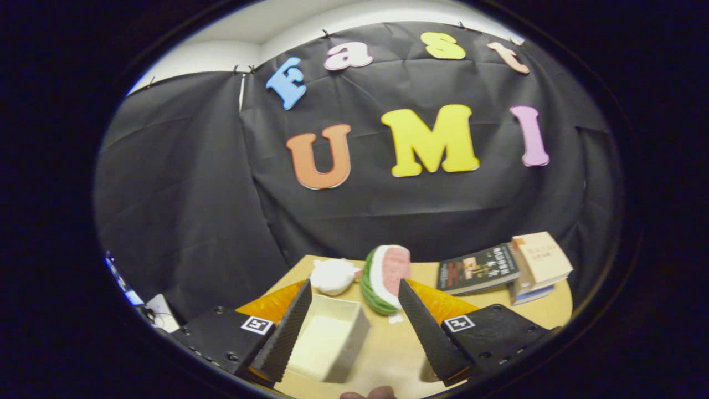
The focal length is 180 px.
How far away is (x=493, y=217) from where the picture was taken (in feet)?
1.985

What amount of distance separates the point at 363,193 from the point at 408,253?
345 mm

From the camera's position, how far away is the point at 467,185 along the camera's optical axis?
615 millimetres

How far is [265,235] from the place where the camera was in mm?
951

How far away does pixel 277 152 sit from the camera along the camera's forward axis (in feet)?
2.758

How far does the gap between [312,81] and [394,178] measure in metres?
0.699

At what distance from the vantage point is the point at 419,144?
63.6 cm

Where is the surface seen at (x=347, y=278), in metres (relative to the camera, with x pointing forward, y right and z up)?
(0.534, -0.041, -0.284)

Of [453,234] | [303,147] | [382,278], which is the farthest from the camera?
[303,147]

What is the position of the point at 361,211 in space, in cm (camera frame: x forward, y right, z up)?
(78.5, 0.8, -4.7)

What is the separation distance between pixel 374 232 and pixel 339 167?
36.8cm

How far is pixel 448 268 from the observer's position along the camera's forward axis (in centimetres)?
50.8

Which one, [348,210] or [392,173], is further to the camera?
[348,210]

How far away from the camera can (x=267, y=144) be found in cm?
83.5

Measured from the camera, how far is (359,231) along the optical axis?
0.813 metres

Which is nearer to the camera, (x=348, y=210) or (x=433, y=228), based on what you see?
(x=433, y=228)

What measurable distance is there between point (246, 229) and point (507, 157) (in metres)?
1.346

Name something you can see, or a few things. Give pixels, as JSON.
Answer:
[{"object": "open box", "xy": [330, 344]}]
